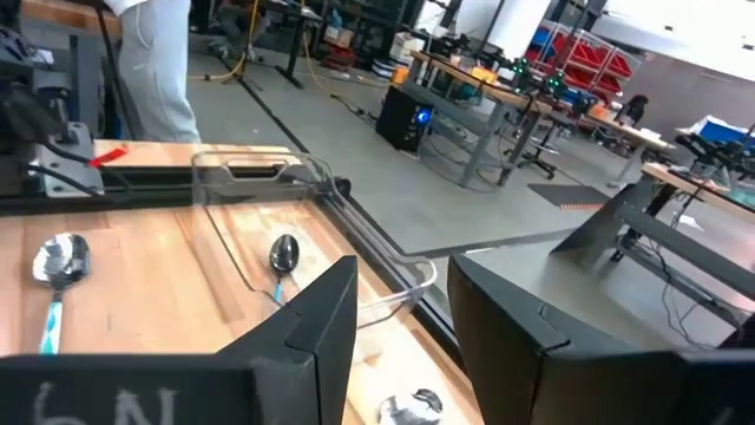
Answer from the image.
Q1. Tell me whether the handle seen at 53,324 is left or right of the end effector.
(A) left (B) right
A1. (A) left

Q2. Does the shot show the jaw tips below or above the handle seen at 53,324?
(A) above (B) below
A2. (A) above

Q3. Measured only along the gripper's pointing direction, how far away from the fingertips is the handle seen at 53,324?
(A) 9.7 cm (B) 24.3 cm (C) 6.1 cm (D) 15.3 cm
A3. (D) 15.3 cm

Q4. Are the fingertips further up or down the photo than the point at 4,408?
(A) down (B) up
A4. (B) up

